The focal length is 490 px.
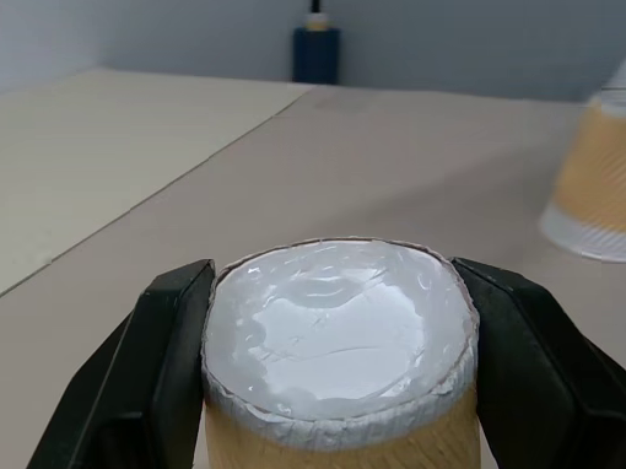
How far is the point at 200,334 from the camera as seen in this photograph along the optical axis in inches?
3.48

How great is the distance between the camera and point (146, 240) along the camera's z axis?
303 mm

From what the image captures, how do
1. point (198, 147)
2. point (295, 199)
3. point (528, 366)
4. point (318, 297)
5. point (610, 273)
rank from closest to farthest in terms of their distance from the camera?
point (528, 366) < point (318, 297) < point (610, 273) < point (295, 199) < point (198, 147)

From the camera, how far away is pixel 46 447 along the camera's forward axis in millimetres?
59

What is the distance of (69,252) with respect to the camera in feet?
0.954

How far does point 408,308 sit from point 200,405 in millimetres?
42

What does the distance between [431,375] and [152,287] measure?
0.162 ft

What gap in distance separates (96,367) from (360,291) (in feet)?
0.167

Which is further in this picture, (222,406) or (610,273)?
(610,273)

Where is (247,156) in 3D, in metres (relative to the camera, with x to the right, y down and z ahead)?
(-0.058, -0.070, 0.432)

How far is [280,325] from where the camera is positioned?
91 mm

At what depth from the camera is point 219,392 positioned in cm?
7.7

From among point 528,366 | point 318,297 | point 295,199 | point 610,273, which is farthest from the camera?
point 295,199

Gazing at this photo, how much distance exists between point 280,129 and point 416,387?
446 mm

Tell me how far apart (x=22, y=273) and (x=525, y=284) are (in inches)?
10.88

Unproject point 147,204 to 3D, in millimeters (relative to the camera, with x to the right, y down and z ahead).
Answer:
(-120, -22, 348)

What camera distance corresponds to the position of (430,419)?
7.3 centimetres

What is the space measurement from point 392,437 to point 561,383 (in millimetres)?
24

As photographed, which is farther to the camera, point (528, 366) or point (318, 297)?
point (318, 297)

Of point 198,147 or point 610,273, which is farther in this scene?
point 198,147

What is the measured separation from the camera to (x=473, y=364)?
0.263 feet

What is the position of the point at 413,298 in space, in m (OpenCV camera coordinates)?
(0.019, 0.012, 0.093)

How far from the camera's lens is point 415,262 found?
10.0 centimetres
